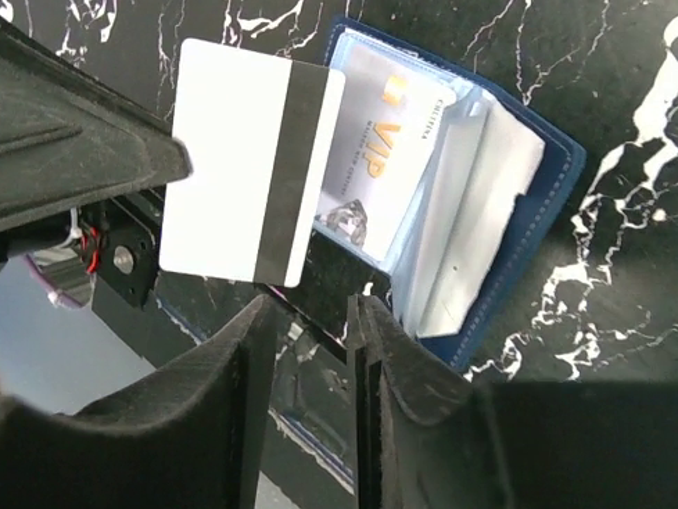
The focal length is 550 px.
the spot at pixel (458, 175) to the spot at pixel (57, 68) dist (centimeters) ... 13
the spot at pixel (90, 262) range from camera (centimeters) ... 41
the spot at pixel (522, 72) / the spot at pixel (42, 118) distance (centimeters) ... 17
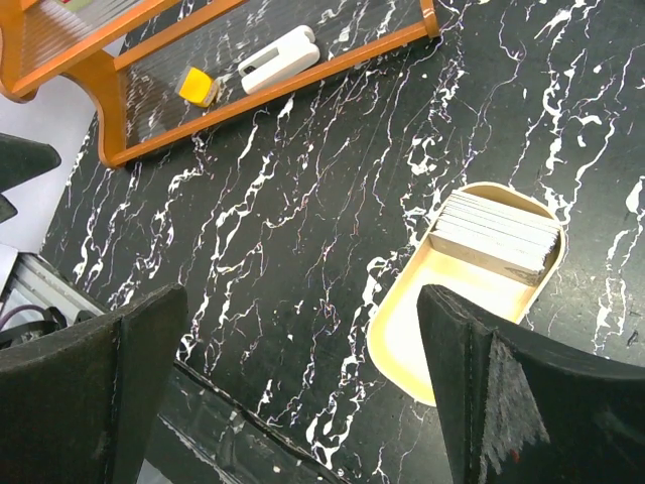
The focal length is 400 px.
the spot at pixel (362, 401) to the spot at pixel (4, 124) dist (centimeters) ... 65
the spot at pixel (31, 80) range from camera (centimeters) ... 46
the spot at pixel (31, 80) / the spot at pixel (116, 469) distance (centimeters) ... 53
